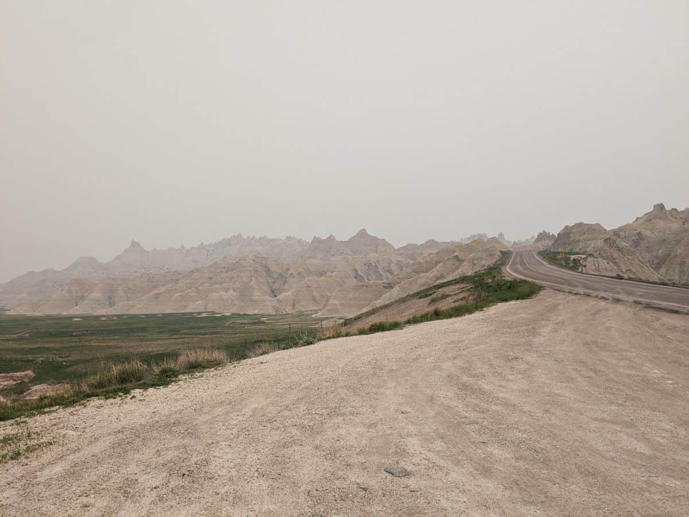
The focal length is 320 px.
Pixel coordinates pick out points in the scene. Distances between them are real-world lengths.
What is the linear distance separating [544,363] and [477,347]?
2.39 meters

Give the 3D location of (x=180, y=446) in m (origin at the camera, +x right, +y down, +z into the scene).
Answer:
(-2.99, 3.44, 5.80)

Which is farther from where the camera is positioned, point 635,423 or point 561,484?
point 635,423

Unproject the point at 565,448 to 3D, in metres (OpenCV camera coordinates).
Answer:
(3.38, 2.91, 4.86)

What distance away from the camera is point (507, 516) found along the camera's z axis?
3543 millimetres

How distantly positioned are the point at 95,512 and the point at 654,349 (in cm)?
1394

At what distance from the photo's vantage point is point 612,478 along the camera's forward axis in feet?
13.5

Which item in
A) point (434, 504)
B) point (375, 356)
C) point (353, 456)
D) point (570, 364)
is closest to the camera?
point (434, 504)

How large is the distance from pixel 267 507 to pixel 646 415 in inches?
265

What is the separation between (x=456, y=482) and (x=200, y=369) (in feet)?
37.0

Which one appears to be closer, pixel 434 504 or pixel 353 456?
pixel 434 504

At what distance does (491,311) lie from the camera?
18.3 meters

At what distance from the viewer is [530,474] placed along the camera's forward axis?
14.1 feet

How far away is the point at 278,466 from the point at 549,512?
360 centimetres

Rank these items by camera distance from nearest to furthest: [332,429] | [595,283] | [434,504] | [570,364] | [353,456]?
[434,504]
[353,456]
[332,429]
[570,364]
[595,283]

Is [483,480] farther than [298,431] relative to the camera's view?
No

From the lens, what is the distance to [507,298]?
2178 centimetres

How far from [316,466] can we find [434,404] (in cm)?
305

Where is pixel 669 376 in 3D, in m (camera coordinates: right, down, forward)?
(7.85, 2.85, 7.67)

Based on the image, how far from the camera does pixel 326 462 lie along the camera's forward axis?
4.89 meters

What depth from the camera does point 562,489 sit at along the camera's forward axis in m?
3.97

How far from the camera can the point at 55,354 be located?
174 feet

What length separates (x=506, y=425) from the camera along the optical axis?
18.6 feet
